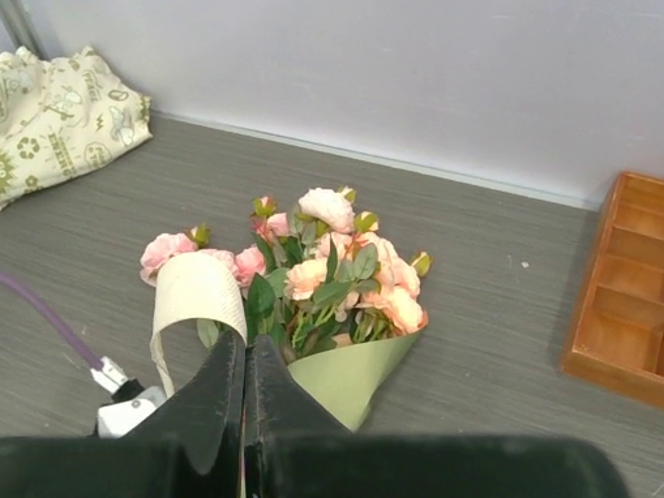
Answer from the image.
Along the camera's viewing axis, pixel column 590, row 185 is 0.75 m out.
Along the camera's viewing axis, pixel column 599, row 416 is 0.59 m out.
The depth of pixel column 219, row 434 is 0.08 m.
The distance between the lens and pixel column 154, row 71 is 0.83 m.
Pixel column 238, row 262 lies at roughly 0.63 m from the camera.
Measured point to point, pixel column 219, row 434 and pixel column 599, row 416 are 0.60 m apart.
